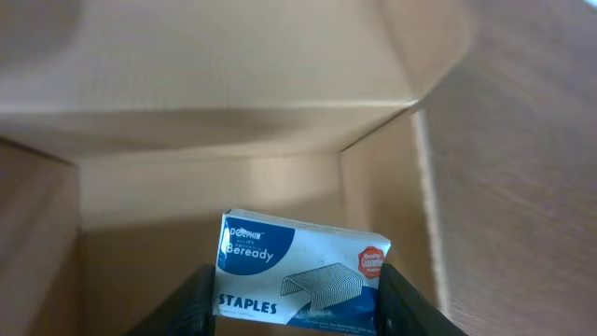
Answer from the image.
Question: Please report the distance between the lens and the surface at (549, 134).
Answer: approx. 286 mm

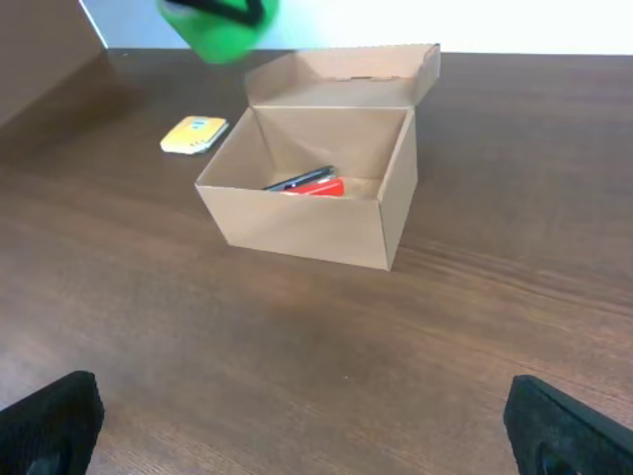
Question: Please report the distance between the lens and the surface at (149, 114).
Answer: approx. 770 mm

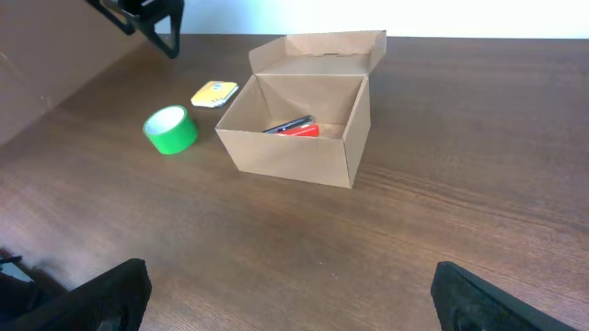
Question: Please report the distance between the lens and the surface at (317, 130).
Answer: approx. 507 mm

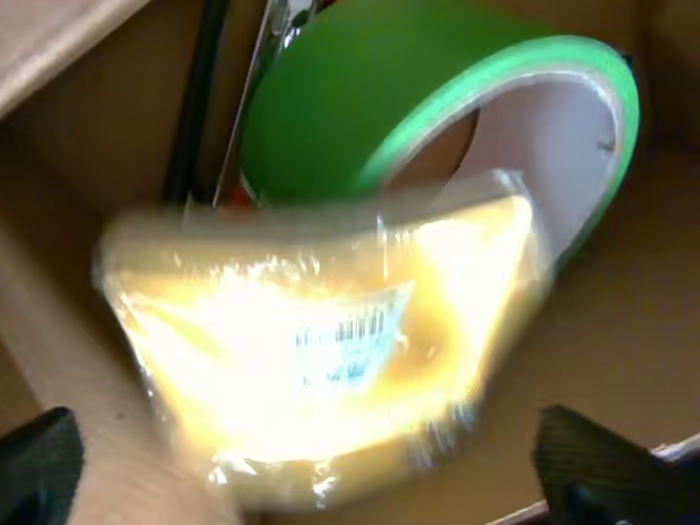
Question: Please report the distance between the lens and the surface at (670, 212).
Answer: approx. 157 mm

